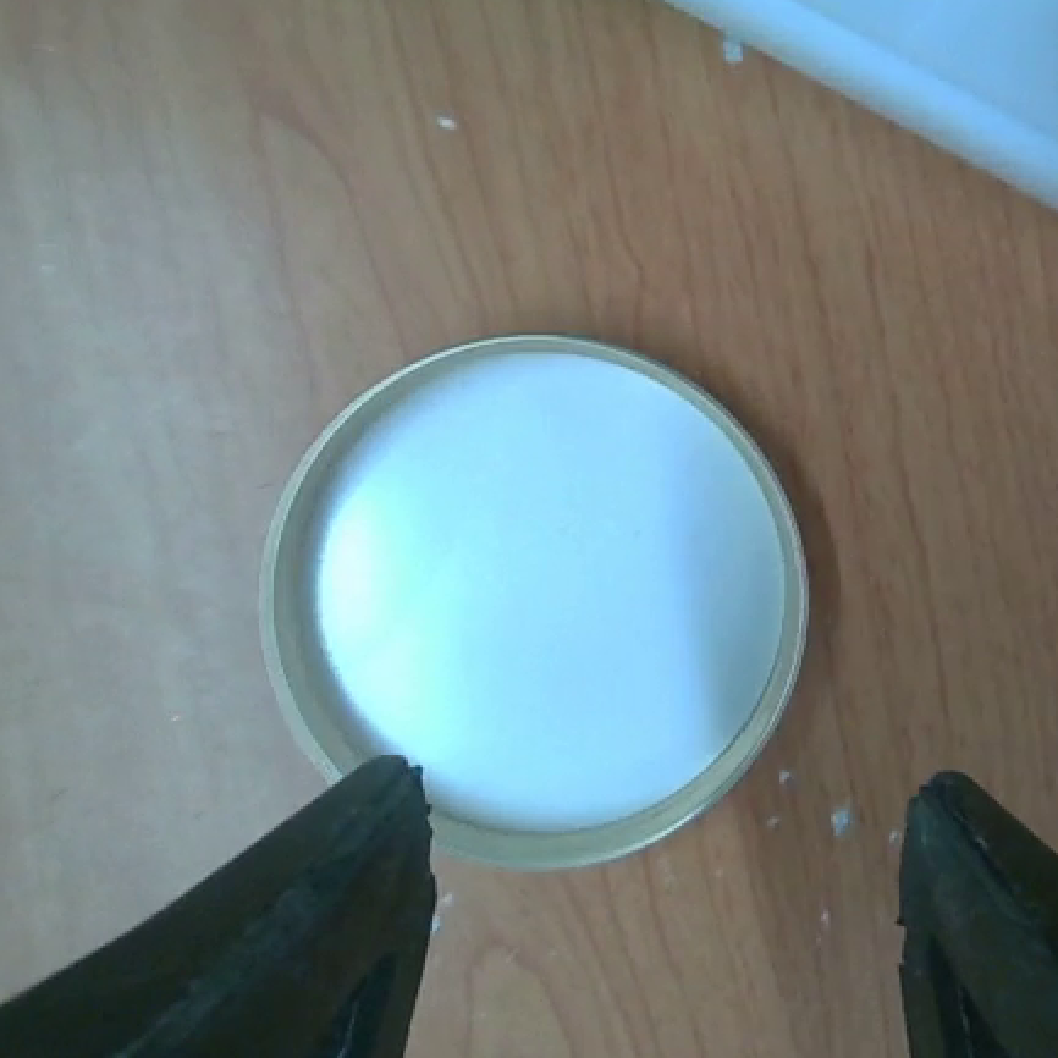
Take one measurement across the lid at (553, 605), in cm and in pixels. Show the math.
Real span ≈ 8.8 cm
Opposite edges: (309, 452), (764, 737)
Span in pixels = √((764 - 309)² + (737 - 452)²) = 537 px
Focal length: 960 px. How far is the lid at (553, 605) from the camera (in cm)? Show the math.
Distance = focal length · real span / span in pixels = 960 · 8.8 / 537 = 15.7 cm
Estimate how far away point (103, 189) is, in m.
0.16
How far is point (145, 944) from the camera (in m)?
0.06
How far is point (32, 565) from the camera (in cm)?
16.0
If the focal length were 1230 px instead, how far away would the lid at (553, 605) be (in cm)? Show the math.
Distance = focal length · real span / span in pixels = 1230 · 8.8 / 537 = 20.2 cm
